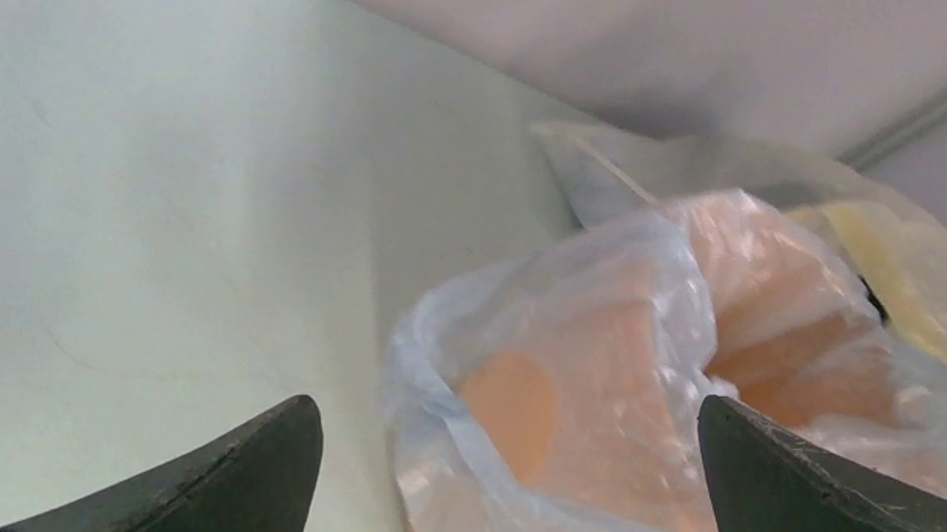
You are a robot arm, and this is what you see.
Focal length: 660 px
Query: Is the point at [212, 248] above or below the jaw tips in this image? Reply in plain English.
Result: The point at [212, 248] appears above the jaw tips in the image.
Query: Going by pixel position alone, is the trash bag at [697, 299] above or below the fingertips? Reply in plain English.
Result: In the image, the trash bag at [697, 299] is above the fingertips.
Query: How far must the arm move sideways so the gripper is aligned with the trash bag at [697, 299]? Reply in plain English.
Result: Measured left/right from the fingertips, the trash bag at [697, 299] sits 7.7 cm to the right.
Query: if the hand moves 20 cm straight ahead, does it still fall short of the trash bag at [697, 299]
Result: No
